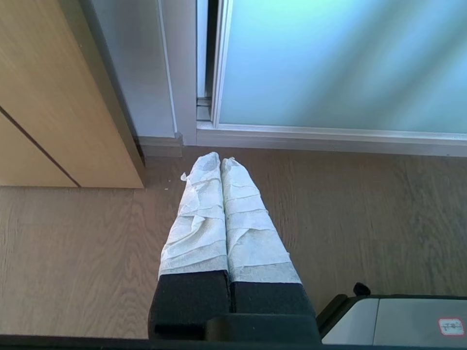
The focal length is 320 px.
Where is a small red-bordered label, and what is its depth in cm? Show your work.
Pixel: (451, 324)
Edge pixels: (439, 327), (463, 327)
Apparent size = 463 - 439 = 24 px
Actual size ≈ 3.2 cm
Distance = focal length × actual size / apparent size = 320 × 3.2 / 24 = 42.7 cm
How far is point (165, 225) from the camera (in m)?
0.736
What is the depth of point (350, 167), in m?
0.786
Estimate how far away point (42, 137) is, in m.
0.524
